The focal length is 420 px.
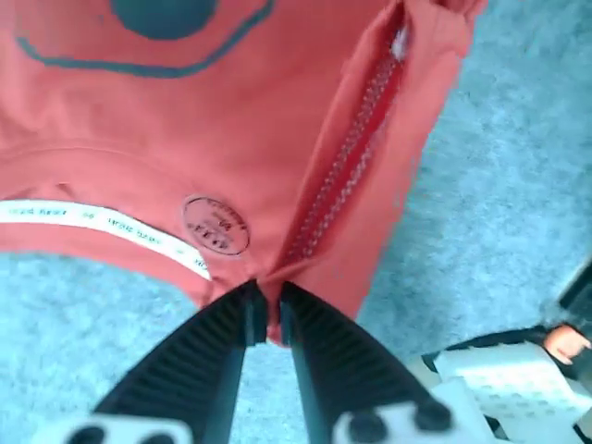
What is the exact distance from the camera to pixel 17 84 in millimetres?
170

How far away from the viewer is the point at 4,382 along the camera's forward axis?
0.787 feet

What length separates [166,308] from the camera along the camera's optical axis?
221mm

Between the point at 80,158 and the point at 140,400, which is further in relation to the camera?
the point at 80,158

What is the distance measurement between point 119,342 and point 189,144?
123 millimetres

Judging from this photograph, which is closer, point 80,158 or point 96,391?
point 80,158

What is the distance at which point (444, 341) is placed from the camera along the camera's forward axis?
22.8 cm

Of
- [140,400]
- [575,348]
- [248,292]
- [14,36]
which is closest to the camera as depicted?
[140,400]

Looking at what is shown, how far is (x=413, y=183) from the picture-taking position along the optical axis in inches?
7.61

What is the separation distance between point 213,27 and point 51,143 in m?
0.085

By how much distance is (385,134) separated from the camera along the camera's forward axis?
0.496 ft

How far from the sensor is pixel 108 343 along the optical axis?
230 mm

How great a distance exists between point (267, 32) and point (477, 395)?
0.207 metres

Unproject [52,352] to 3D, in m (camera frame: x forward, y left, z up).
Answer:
(0.232, 0.134, -0.072)

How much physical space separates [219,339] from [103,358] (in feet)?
0.540

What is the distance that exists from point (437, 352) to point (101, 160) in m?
0.196

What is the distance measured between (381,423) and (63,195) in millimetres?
171

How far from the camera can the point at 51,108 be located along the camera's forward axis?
0.568 feet

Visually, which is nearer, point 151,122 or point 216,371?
point 216,371

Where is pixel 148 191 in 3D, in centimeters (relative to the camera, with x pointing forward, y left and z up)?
(18.6, 6.5, 1.4)

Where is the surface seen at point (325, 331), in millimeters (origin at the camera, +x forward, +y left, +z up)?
(106, -8, -27)

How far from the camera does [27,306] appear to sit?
0.220 meters

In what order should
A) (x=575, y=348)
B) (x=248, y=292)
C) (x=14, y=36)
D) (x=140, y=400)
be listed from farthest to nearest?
(x=575, y=348) > (x=14, y=36) > (x=248, y=292) > (x=140, y=400)
